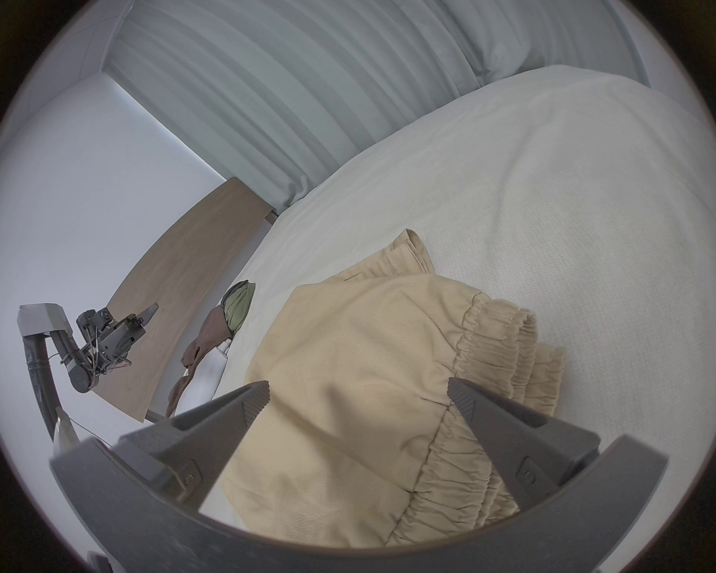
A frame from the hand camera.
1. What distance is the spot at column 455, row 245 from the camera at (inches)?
approx. 6.0 in
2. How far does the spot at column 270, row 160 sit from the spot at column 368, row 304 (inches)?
approx. 53.1 in
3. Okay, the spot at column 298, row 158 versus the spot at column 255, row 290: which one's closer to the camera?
the spot at column 255, row 290
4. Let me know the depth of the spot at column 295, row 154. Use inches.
approx. 39.8 in
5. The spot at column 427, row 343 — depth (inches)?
approx. 3.9 in
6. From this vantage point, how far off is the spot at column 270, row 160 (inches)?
approx. 40.9 in
